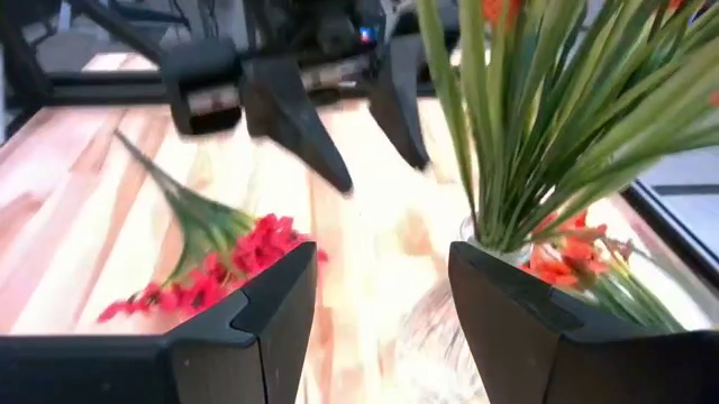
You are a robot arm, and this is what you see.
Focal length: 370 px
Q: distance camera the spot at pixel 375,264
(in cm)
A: 33.1 cm
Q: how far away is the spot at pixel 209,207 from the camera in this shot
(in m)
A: 0.361 m
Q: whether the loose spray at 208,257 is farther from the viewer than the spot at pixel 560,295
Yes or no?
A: yes
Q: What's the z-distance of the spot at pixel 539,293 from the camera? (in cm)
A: 7.2 cm
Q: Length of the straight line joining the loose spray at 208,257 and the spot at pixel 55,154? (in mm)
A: 285 mm
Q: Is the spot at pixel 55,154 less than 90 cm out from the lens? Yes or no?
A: yes
